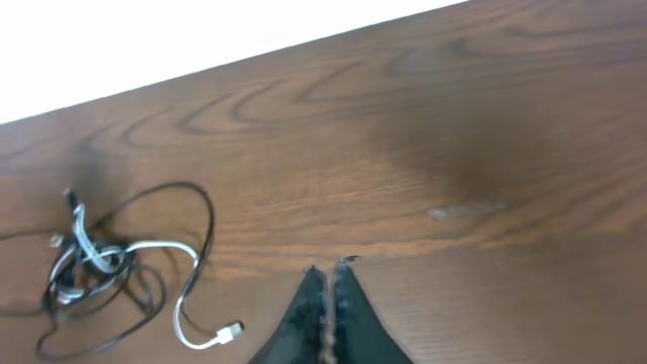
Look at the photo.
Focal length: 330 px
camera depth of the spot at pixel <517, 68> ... 42 centimetres.
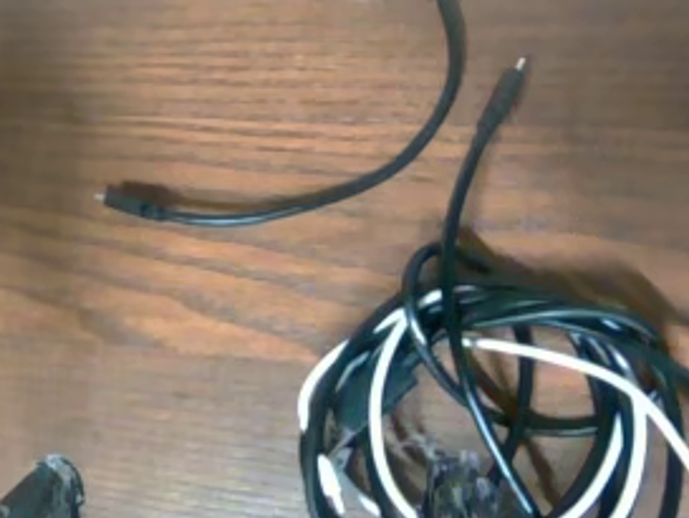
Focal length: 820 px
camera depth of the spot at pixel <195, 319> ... 31 centimetres.
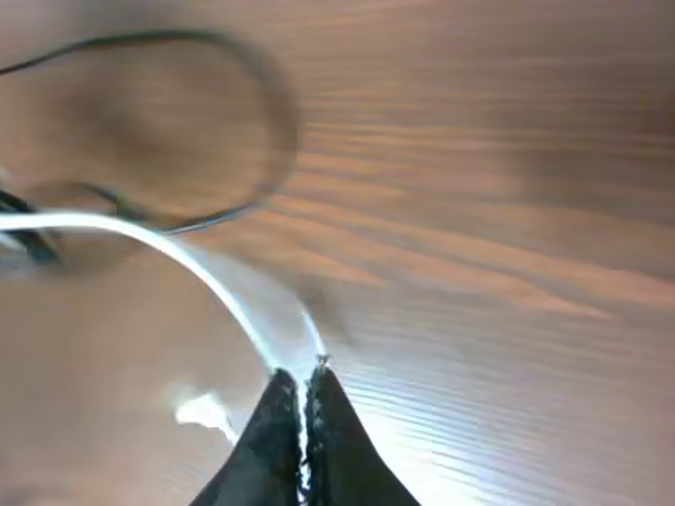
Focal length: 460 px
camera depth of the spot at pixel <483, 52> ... 25 centimetres.
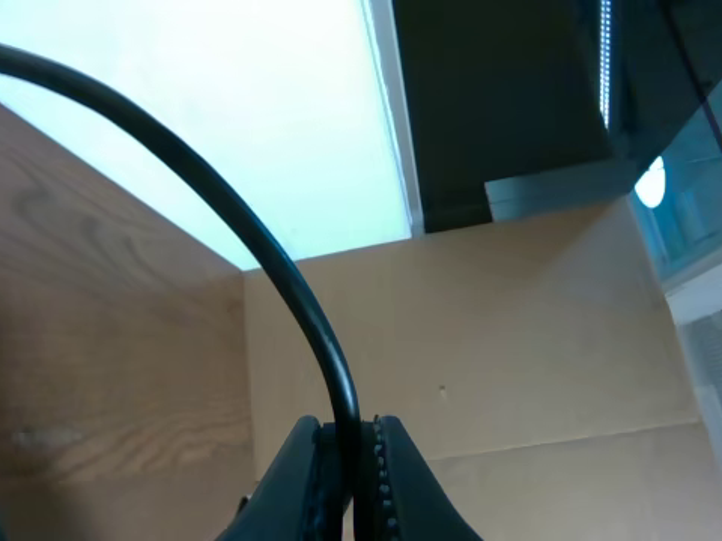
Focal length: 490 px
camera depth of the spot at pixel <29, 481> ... 41 centimetres.
